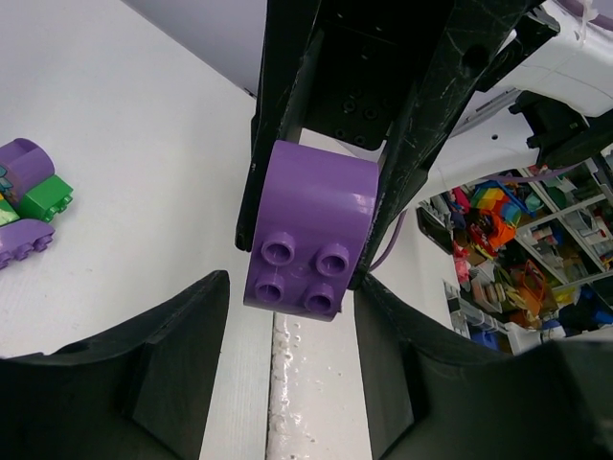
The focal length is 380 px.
### If this photo were flipped vertically, which side would the green brick seen at (48, 200) be on, left or right?
(a) right
(b) left
(b)

### To avoid crossing, the arm entering from the image's left edge should take which object, the green brick seen at (48, 200) or the purple lego brick seen at (318, 194)?
(a) the purple lego brick
(b) the green brick
(b)

### Which wording, farther from or closer to, turns 'the purple lego brick seen at (318, 194) is ___ the lens than the green brick seen at (48, 200)' into a correct statement?
(a) farther from
(b) closer to
(b)

